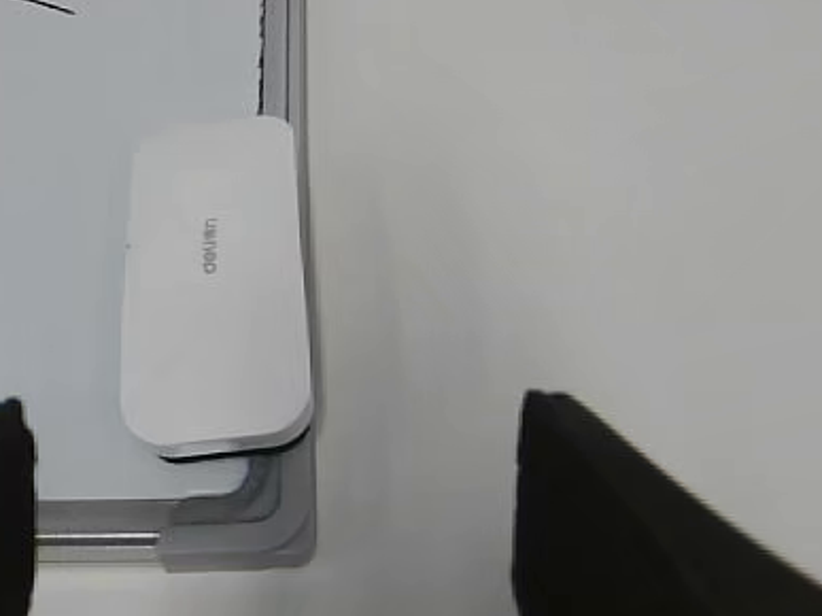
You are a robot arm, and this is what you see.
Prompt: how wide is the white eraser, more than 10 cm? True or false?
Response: false

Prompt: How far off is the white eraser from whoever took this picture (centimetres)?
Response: 31.7

